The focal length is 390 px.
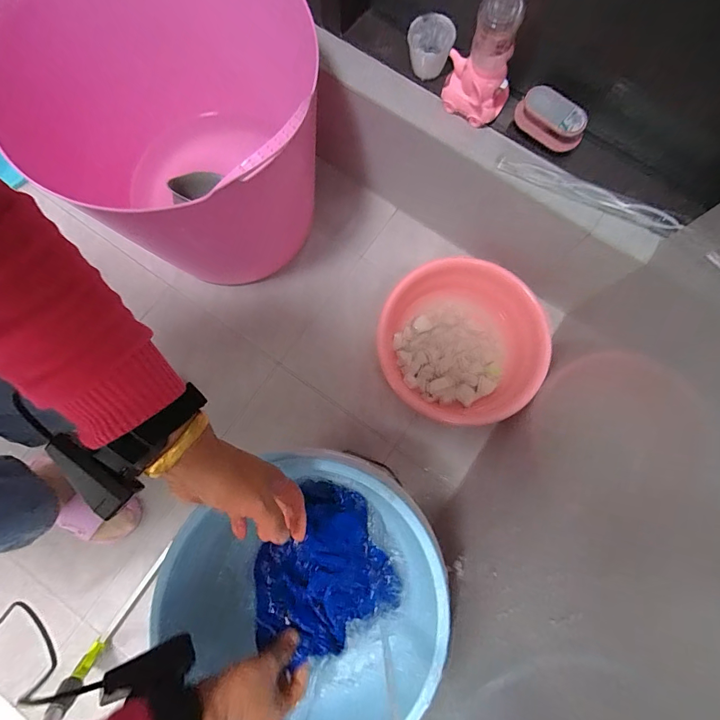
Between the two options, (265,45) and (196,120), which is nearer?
(265,45)

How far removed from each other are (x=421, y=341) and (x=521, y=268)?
0.29 meters

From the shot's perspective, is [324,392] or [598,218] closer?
[598,218]

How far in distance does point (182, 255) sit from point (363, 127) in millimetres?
488

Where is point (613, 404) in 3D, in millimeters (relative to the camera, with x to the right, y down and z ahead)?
(499, 87, 759)

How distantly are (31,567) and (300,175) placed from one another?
936 mm

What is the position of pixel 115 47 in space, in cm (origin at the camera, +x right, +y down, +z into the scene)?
(-45.9, -58.8, 72.6)

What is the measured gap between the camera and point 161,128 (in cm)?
82.0

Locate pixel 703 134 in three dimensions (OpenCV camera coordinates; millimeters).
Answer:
(585, -384, 657)

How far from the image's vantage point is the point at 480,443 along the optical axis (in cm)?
76.5

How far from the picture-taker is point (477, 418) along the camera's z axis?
0.71m

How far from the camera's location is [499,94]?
63.4 centimetres

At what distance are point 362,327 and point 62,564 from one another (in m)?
0.75

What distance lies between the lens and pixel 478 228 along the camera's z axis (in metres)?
0.83

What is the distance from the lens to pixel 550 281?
2.760 feet

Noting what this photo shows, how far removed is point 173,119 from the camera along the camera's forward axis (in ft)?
2.64

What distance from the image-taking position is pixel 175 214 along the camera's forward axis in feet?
2.82

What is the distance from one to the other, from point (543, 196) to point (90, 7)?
2.841ft

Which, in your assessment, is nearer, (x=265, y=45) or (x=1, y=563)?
(x=265, y=45)

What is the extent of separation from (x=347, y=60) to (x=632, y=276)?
0.68 metres

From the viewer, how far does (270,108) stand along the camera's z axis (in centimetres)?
74.2
